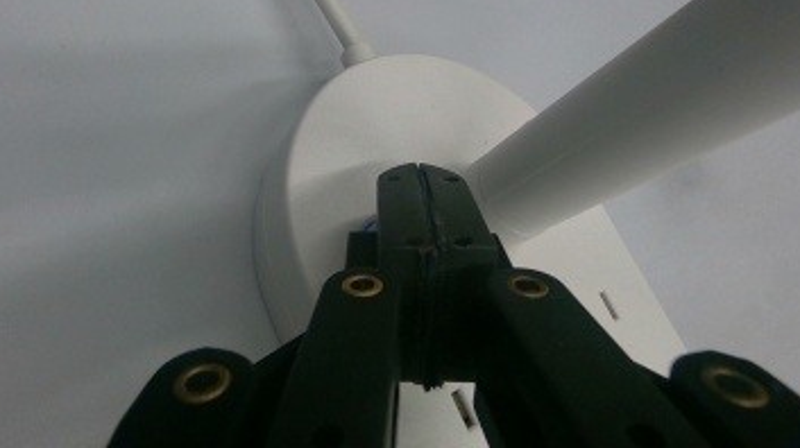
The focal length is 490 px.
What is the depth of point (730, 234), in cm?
23.5
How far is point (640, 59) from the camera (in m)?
0.08
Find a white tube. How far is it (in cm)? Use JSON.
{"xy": [746, 57], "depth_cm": 6.5}
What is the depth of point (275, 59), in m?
0.16
